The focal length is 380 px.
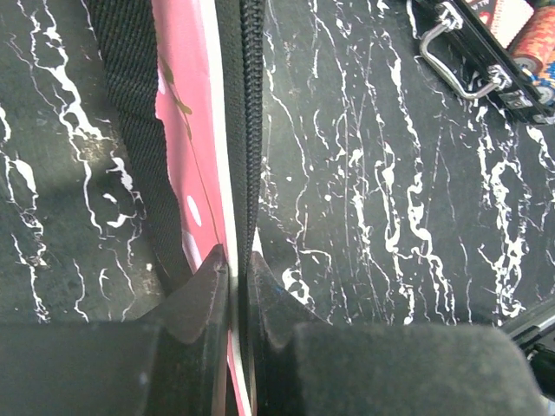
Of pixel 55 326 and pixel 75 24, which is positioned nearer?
pixel 55 326

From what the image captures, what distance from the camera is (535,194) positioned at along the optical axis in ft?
1.759

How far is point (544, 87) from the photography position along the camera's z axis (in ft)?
1.508

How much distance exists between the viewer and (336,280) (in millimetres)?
408

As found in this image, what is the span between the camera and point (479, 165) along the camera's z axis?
485mm

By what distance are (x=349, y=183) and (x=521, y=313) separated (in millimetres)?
347

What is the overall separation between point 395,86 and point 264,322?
394mm

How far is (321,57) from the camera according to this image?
0.375m

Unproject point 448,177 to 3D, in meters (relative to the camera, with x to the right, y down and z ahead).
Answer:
(0.201, -0.036, 0.464)

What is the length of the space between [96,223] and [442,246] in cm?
38.9

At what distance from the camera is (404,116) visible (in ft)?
1.399

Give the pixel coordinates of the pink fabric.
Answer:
[186, 130]

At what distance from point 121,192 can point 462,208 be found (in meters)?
0.395

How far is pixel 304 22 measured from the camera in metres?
0.363

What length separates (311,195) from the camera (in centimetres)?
38.5

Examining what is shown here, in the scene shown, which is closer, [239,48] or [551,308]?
[239,48]

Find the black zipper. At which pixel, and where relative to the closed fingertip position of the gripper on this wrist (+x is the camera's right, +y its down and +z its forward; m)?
(253, 121), offset (0.008, -0.048, -0.020)

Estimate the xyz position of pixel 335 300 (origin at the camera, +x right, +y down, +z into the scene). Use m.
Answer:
(0.061, 0.099, 0.410)

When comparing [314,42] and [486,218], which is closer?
[314,42]
